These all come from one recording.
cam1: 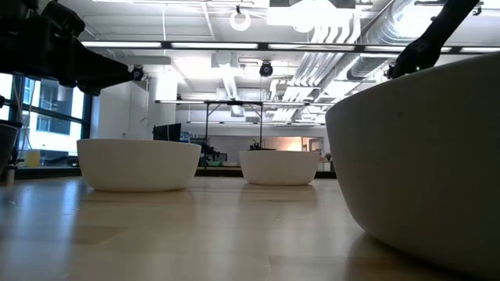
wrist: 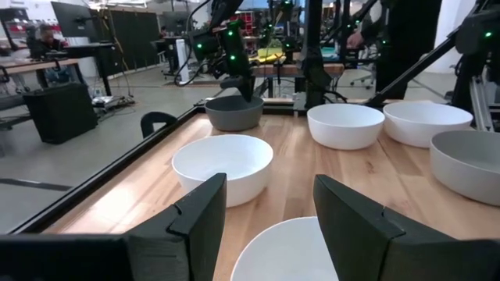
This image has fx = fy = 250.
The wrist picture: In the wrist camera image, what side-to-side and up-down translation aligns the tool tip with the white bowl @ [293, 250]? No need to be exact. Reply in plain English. Translate 0.03 m to the right and 0.14 m down.
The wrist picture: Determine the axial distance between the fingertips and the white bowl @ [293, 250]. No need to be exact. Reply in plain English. Close to 0.11 m.
